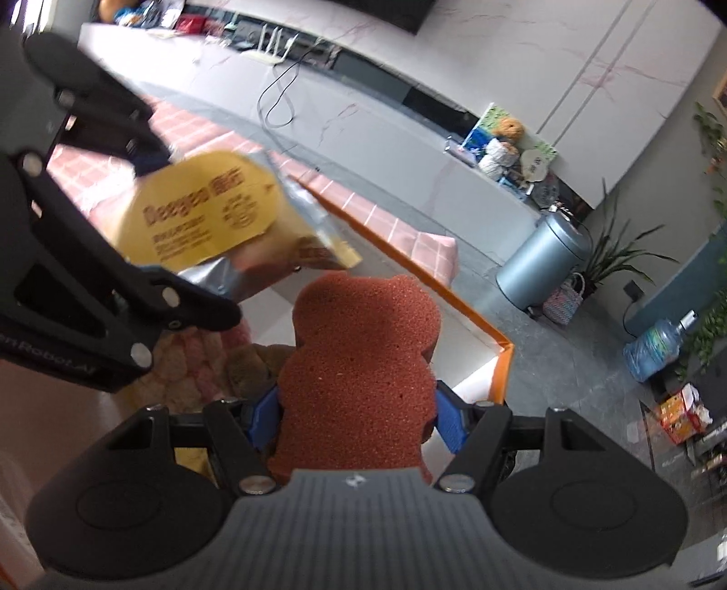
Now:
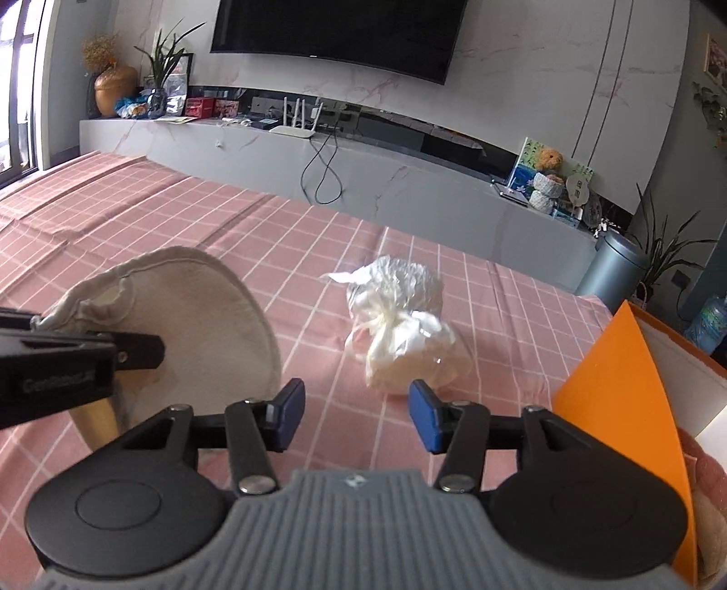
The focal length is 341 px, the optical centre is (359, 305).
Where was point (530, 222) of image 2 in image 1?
[471, 182]
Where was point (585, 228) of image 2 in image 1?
[534, 205]
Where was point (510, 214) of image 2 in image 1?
[450, 170]
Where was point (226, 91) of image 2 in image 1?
[220, 13]
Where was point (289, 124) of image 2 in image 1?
[262, 50]
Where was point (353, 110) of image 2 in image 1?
[326, 45]
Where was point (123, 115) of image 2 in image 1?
[120, 22]
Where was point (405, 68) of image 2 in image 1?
[381, 15]
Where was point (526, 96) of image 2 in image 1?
[502, 64]
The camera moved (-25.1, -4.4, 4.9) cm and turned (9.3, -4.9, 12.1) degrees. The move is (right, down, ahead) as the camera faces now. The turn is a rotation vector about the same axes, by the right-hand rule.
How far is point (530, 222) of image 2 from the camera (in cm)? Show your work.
In image 1: (471, 182)
Lens distortion: too large to triangulate
Depth by eye: about 130.6 cm
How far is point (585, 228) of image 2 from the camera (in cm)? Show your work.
In image 1: (534, 205)
Lens distortion: too large to triangulate
Depth by eye: about 133.5 cm
